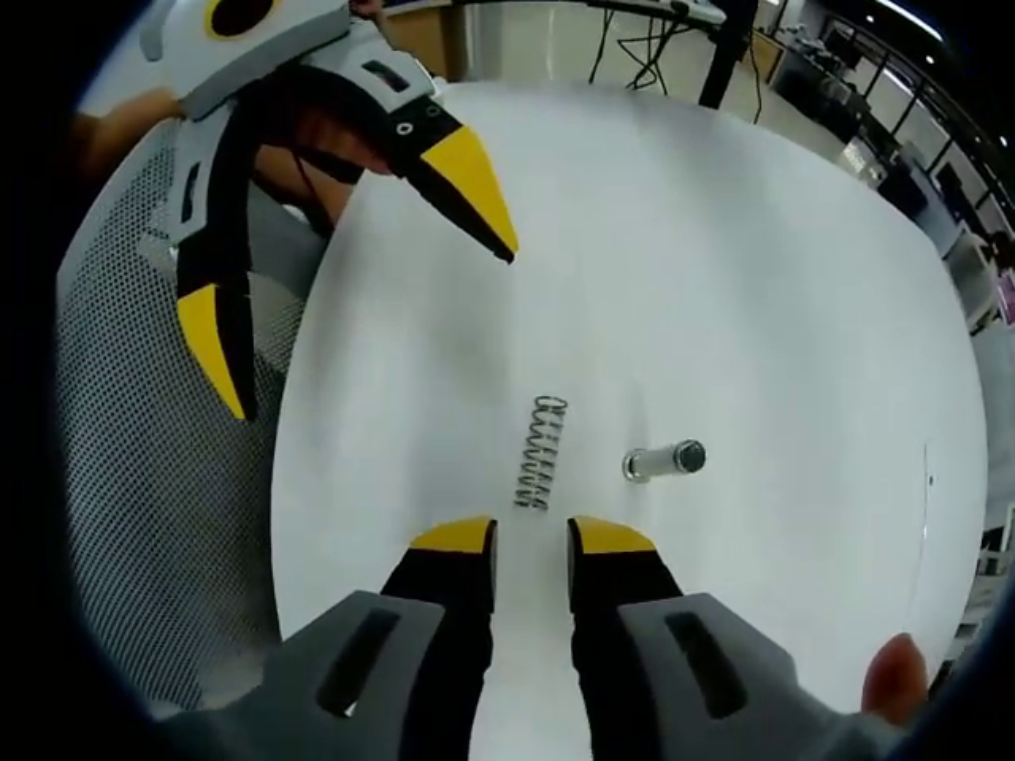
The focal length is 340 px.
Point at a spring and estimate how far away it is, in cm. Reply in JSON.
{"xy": [547, 416], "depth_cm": 15.9}
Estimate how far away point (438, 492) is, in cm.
14.8
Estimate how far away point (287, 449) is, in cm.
15.4
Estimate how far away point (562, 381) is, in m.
0.17
